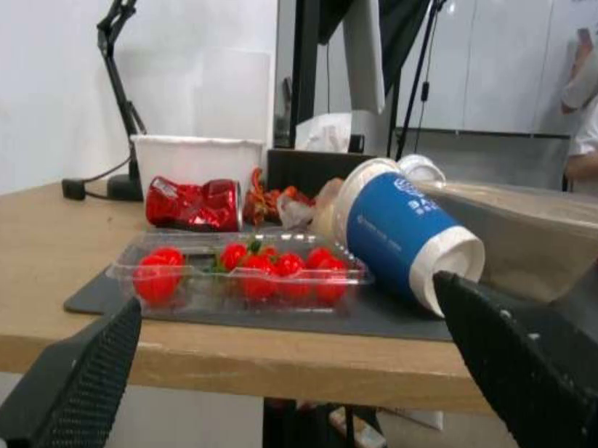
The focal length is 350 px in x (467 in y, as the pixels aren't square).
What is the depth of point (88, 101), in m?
0.822
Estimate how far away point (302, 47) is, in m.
0.897
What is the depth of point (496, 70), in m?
2.355
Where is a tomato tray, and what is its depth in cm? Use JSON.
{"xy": [237, 273], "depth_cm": 24.7}
